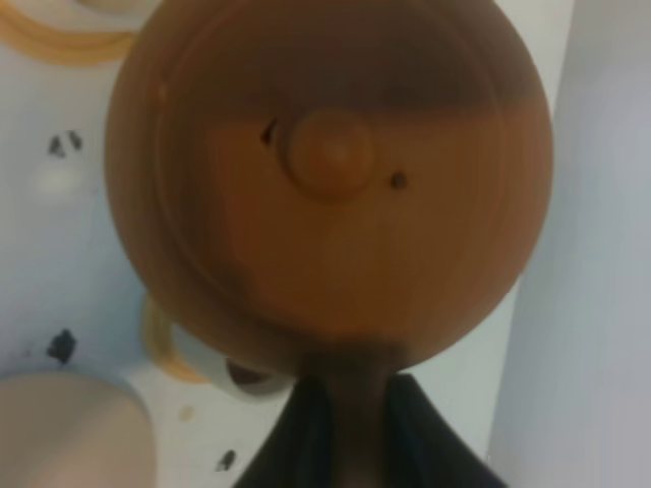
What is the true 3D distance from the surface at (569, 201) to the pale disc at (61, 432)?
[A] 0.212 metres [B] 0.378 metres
B
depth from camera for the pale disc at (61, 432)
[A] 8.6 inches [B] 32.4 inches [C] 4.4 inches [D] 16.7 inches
A
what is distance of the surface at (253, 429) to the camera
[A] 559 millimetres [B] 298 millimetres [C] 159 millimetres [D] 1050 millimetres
B
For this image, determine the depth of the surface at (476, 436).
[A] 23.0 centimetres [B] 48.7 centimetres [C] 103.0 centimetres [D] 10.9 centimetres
B
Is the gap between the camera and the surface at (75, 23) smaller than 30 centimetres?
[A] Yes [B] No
A
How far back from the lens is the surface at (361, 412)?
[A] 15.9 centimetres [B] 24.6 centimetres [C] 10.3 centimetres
C
